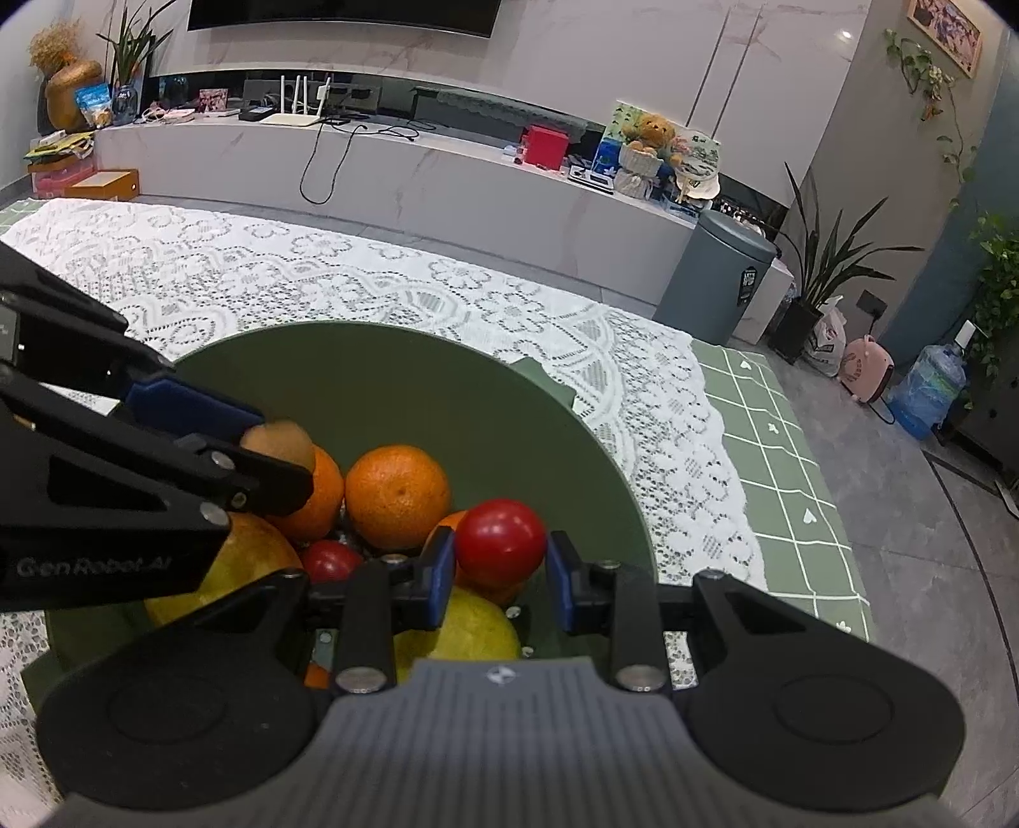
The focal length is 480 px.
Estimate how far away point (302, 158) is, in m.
1.268
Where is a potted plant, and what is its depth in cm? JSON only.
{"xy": [826, 269], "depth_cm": 132.8}
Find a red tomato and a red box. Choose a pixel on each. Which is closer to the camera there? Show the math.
Red tomato: at (500, 539), depth ≈ 13.7 cm
Red box: at (546, 144), depth ≈ 130.7 cm
Depths: 13.7 < 130.7
Closer: red tomato
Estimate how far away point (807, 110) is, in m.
1.136
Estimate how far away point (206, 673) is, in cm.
4.9
